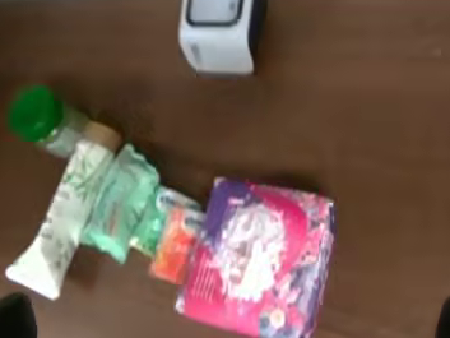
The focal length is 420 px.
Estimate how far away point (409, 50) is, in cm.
45.6
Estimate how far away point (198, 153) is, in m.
0.496
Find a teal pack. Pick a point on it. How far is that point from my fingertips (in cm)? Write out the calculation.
Where the fingertips would meet: pixel (232, 317), depth ≈ 9.5 cm
Teal pack: pixel (130, 181), depth ≈ 46.2 cm
Ahead = object depth − fingertip depth = 46.2 − 9.5 = 36.7 cm
Right of the fingertips ≈ -11.4 cm
Down from the fingertips ≈ -1.7 cm
Straight-line distance = √(ahead² + right² + down²) = √(36.7² + (-11.4)² + (-1.7)²) = 38.5 cm
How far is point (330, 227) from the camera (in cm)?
36.7
